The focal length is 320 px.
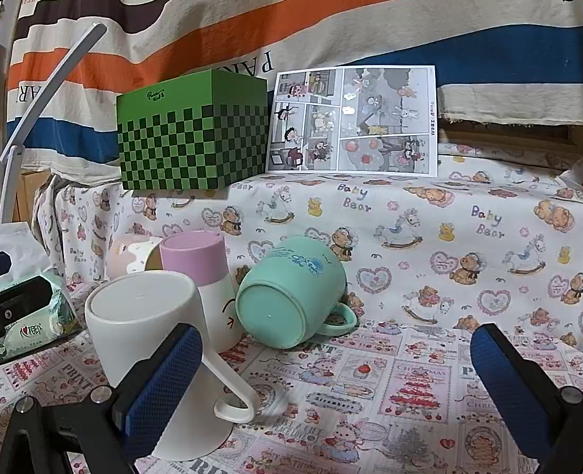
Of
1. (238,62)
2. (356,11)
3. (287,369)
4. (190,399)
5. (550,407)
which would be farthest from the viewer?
(238,62)

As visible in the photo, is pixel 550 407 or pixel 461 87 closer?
pixel 550 407

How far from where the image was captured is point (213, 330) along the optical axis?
0.959 ft

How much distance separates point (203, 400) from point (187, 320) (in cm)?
5.5

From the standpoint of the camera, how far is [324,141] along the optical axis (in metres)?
0.41

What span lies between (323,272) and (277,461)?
0.18 meters

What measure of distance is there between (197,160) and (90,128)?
0.30 meters

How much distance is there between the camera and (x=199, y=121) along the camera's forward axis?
33.1cm

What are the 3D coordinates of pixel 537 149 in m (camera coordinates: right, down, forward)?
(0.326, -0.119, 0.328)

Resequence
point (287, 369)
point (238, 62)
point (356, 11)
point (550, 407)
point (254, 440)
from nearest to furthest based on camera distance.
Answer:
1. point (550, 407)
2. point (254, 440)
3. point (287, 369)
4. point (356, 11)
5. point (238, 62)

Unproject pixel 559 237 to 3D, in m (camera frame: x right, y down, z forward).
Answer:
(0.259, 0.001, 0.234)

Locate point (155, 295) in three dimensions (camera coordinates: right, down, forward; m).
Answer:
(-0.082, 0.035, 0.179)

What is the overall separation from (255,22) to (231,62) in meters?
0.07

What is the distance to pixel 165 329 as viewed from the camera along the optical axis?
0.516 ft

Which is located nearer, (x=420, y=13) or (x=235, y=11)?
(x=420, y=13)

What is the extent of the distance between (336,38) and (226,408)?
452 mm

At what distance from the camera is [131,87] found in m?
0.44

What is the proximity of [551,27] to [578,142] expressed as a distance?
0.635 feet

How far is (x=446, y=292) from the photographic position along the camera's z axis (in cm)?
30.5

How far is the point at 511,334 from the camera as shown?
280 mm

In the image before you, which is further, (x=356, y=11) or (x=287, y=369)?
(x=356, y=11)

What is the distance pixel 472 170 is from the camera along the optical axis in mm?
350

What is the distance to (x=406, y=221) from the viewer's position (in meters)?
0.29
